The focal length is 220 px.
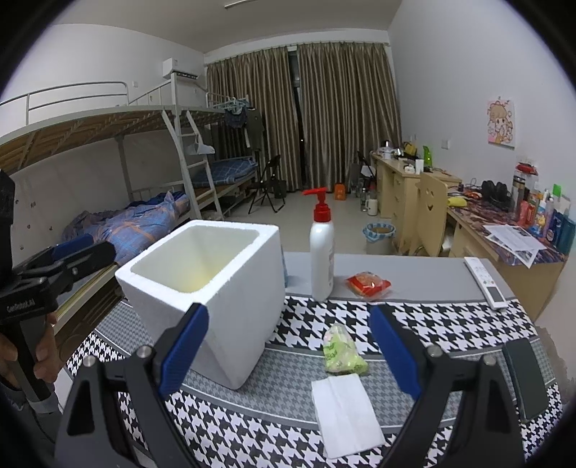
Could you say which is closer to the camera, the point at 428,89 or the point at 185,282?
the point at 185,282

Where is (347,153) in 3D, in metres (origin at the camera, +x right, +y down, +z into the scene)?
(0.998, -1.541, 3.419)

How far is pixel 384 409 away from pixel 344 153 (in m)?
3.76

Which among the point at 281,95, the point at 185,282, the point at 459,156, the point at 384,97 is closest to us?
the point at 185,282

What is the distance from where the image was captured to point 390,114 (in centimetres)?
287.8

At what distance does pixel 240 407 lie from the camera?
22.2cm

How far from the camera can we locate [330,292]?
15.73 inches

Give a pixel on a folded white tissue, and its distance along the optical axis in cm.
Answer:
(345,413), 19.4 cm

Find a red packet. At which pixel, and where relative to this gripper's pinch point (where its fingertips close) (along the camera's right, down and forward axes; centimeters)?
[367, 284], offset (14.5, 3.6, 25.7)

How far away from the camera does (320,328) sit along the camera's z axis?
0.34 m

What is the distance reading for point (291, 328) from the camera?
34.4 centimetres

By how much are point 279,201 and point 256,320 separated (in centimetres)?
330.3

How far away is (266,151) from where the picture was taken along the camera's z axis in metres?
3.65

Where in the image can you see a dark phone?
[525,377]

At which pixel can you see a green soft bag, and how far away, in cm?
(342, 351), 25.8 cm

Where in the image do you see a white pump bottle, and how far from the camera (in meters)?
(322, 266), 0.359 meters

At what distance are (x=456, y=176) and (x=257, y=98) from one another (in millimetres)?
3296

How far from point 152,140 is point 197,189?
1041 millimetres

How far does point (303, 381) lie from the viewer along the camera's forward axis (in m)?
0.26

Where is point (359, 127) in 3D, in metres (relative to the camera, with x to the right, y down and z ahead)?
(1.174, -1.945, 3.153)

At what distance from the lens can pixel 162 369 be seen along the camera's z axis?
62 millimetres

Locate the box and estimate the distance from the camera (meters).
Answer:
(244, 295), 0.238 meters

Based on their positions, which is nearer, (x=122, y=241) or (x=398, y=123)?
(x=122, y=241)
